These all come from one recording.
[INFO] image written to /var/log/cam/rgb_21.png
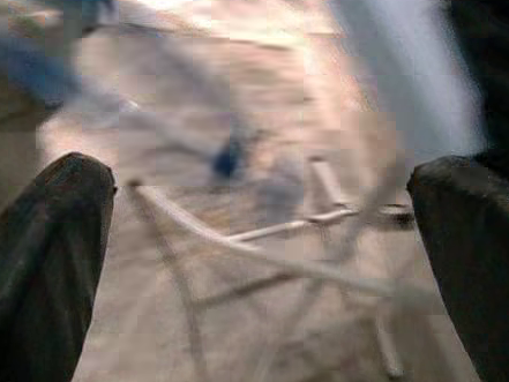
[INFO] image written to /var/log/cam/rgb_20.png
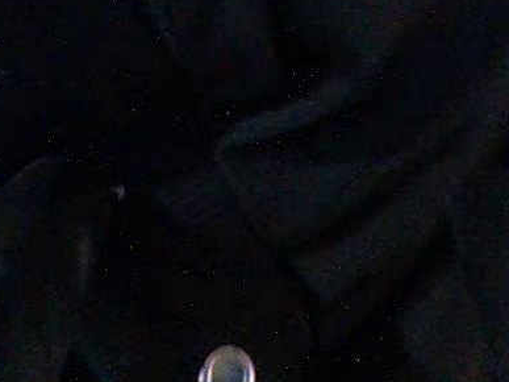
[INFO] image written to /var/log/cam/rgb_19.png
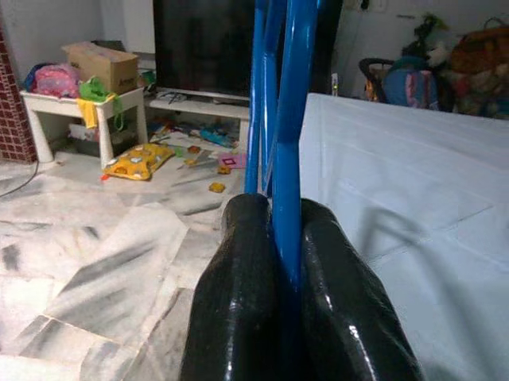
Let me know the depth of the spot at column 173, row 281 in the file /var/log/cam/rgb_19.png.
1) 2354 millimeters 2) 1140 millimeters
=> 2)
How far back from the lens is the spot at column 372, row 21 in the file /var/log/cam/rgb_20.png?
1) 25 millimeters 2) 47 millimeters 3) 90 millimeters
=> 3)
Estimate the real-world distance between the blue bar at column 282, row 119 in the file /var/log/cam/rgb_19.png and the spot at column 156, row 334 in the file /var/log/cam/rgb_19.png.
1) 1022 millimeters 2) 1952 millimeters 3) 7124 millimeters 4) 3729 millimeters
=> 1)
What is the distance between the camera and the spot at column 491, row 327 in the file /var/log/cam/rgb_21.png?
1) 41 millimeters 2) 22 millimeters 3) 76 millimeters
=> 3)
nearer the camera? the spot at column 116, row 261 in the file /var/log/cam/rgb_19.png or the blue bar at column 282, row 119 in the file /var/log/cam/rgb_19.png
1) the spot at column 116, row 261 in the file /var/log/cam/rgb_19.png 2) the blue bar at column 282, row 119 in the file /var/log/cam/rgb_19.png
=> 2)
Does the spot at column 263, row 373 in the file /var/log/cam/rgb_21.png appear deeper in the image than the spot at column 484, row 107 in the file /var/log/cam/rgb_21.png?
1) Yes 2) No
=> 1)
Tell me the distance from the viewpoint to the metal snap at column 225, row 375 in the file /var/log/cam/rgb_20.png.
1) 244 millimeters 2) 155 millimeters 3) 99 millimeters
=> 3)
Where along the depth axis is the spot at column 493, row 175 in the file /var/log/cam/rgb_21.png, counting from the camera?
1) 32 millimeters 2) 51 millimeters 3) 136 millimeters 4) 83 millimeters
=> 4)
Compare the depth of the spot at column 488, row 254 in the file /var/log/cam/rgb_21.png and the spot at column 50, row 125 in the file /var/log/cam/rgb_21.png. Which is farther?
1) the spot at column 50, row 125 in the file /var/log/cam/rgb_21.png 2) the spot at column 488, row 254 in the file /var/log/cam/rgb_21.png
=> 1)
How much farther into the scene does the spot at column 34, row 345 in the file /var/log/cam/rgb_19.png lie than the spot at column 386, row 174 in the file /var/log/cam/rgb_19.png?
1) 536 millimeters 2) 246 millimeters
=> 1)
